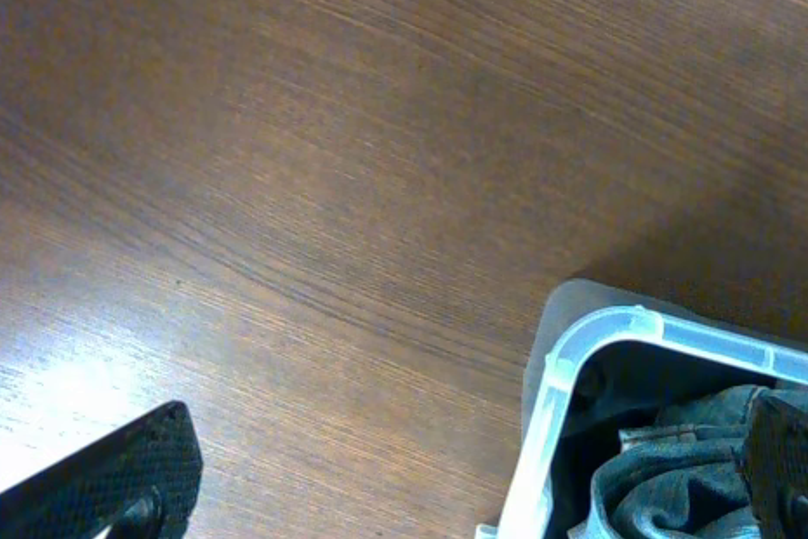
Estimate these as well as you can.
Q: What is the projected distance from the fingertips to the blue garment at <680, 456> along the approach direction? Tell me briefly.
A: 8.9 cm from the fingertips.
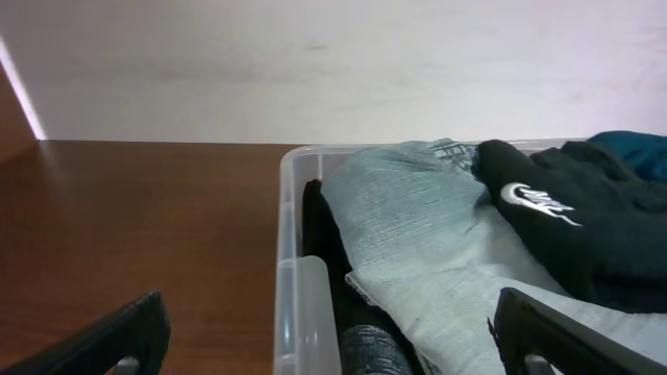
Q: What is the projected distance from the fingertips to the black garment at <585, 213> along the approach direction? Tell me briefly.
A: 8.1 cm from the fingertips.
